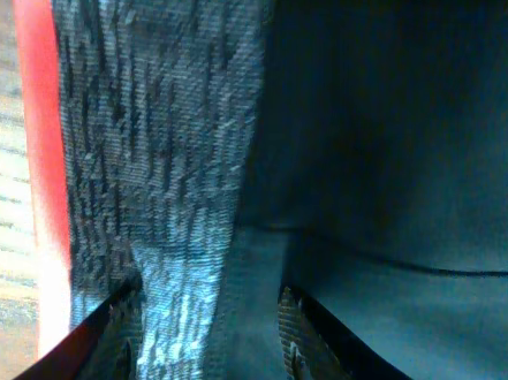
For pointing at the red strip @ (28,5), the required shift in the wrist image is up.
Measured sideways from the fingers, the position of the red strip @ (28,5) is 1.3 inches to the left.
